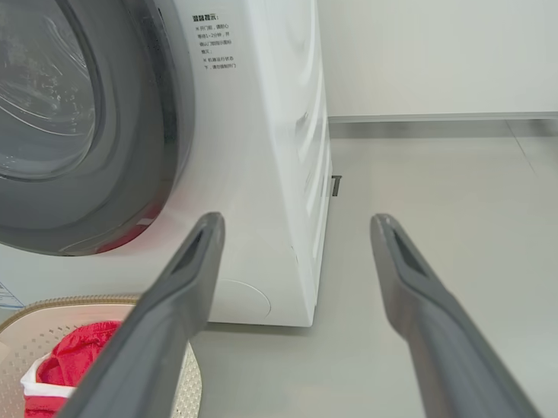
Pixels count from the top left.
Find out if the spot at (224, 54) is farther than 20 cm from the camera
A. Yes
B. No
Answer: A
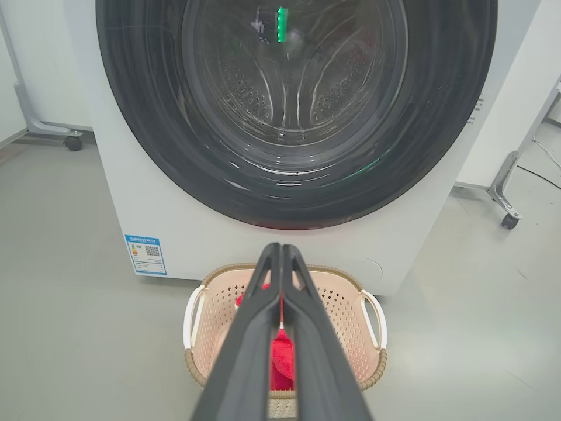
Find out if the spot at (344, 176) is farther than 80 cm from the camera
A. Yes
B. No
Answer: B
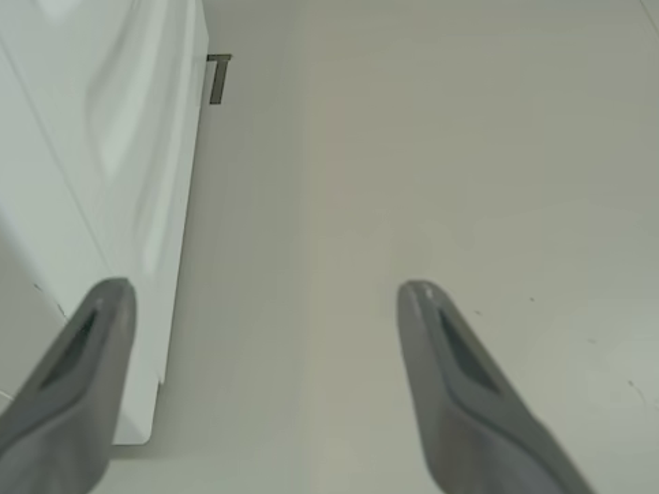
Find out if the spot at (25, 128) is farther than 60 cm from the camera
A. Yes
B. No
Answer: B
